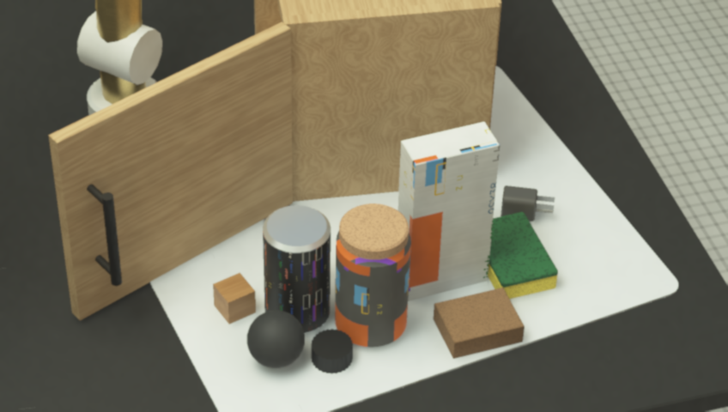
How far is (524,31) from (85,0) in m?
0.54

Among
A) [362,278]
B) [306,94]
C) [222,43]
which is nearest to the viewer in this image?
[362,278]

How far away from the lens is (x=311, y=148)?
187.0cm

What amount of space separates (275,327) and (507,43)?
1.940ft

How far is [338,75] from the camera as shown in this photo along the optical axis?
5.932 ft

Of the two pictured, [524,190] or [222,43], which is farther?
[222,43]

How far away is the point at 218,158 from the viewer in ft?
5.86

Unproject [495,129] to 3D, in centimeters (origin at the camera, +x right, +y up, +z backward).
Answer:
(15.0, 8.7, -201.3)

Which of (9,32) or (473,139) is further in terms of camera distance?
(9,32)

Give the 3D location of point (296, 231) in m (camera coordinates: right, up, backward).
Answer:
(-0.065, -0.024, -1.706)

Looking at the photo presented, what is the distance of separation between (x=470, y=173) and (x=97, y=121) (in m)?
0.36

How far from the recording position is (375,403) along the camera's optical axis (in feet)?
5.62

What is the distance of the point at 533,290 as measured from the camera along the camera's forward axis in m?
1.82

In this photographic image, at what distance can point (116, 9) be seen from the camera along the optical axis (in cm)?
189.5

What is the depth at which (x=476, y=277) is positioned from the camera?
1823mm

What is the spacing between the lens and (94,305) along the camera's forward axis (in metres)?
1.78

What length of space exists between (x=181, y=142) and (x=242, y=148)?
87mm

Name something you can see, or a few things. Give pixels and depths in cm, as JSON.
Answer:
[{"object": "box", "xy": [448, 207], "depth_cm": 173.8}]
